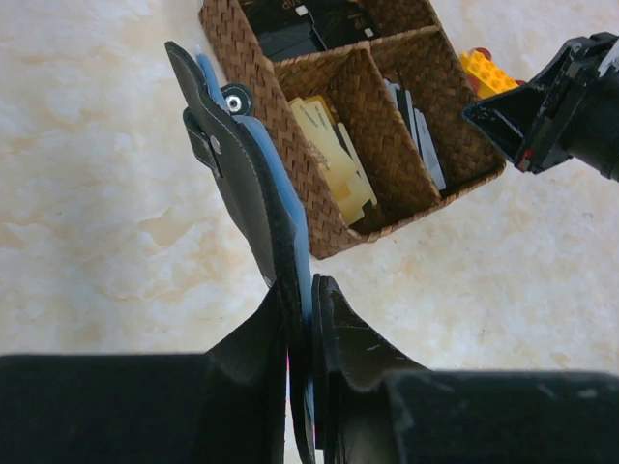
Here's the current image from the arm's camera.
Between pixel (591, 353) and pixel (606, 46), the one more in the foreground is pixel (606, 46).
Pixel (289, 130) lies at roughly 32 cm from the camera.
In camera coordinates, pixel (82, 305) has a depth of 31 cm.
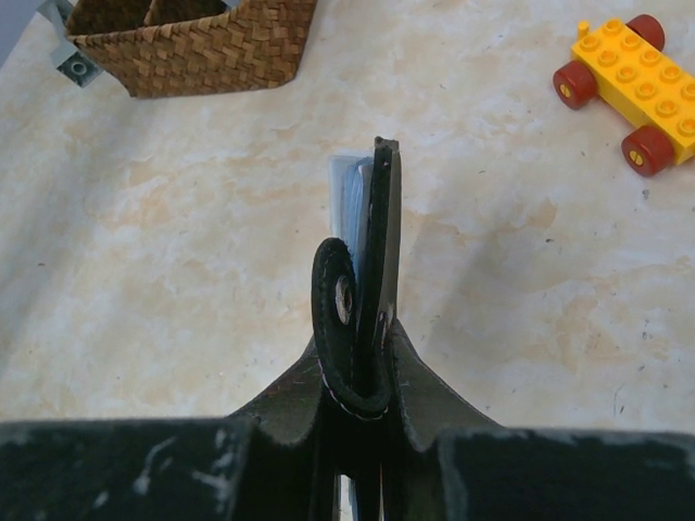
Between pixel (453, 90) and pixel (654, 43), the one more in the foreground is pixel (654, 43).
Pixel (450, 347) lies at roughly 28 cm from the camera.
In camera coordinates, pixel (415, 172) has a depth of 33 cm.
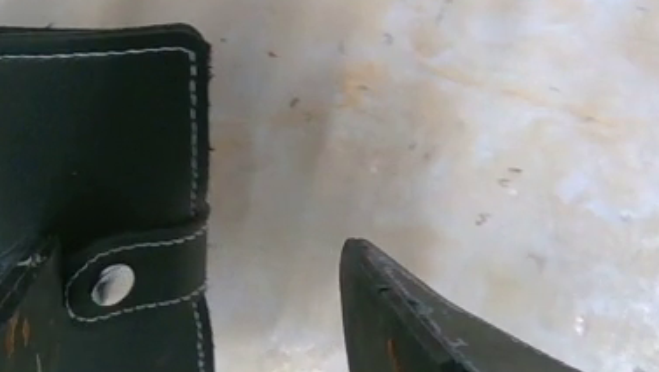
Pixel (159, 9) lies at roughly 22 cm from the camera.
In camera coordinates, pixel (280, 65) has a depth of 22 cm.
